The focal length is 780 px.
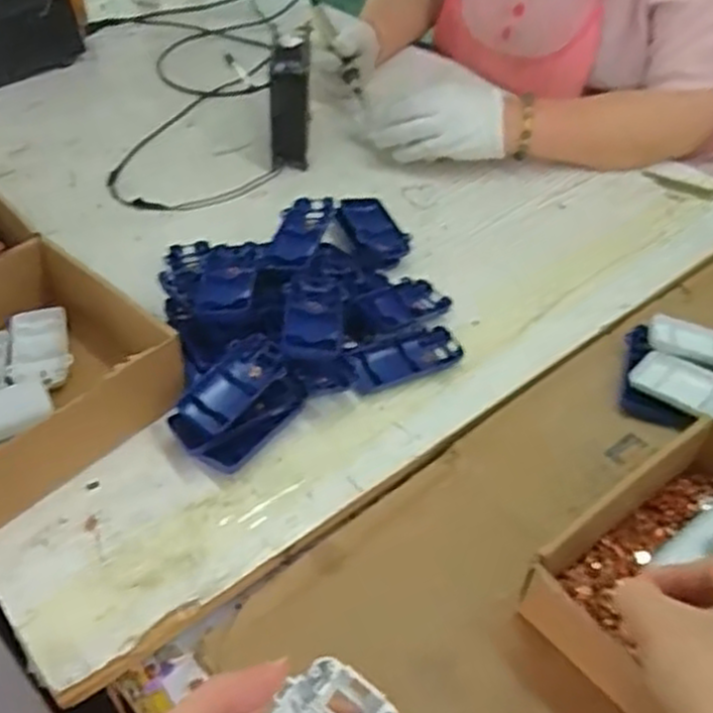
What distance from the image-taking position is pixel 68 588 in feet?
1.640

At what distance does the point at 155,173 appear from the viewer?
85.7 cm

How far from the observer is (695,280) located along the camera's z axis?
0.759 metres

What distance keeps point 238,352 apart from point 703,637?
371 mm

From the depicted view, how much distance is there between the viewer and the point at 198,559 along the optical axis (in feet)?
1.719

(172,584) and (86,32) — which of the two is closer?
(172,584)

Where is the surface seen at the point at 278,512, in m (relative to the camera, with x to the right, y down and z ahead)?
(-0.056, 0.112, 0.552)

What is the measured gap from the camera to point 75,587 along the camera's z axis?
0.501m

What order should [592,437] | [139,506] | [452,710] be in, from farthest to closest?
[592,437] → [139,506] → [452,710]

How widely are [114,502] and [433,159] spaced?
51.9 cm

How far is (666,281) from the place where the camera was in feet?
2.464

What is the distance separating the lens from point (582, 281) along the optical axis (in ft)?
2.454

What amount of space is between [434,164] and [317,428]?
0.391 metres

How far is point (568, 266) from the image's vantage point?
2.504ft

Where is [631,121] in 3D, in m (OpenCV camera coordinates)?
(0.284, -0.245, 0.861)

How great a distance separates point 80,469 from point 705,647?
414 mm

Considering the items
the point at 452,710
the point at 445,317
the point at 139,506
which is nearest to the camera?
the point at 452,710

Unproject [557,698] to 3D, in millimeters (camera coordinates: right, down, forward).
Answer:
(121, 209, 487)

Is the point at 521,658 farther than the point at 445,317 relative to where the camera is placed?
No

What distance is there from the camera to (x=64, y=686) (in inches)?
17.78

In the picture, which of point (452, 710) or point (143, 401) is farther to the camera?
point (143, 401)

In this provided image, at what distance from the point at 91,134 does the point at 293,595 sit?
64.4 centimetres

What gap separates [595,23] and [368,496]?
646 millimetres
